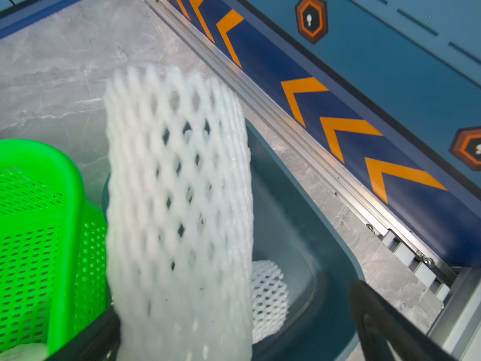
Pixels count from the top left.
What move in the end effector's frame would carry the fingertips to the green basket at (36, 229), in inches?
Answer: Shift 10.0 in left, 2.8 in down and 4.8 in forward.
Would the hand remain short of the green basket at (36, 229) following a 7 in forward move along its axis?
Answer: No.
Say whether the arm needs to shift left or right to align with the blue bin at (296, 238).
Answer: Right, no doubt.
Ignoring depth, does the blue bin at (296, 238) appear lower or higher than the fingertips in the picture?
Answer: The blue bin at (296, 238) is higher in the picture.
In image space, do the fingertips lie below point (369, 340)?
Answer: No.
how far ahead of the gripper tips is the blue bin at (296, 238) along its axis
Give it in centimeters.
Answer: 12.2 cm ahead.
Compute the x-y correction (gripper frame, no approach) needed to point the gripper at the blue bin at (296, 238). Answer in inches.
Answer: In gripper coordinates, pointing the fingers straight at the blue bin at (296, 238) calls for a shift of 2.1 in right and 3.2 in down.
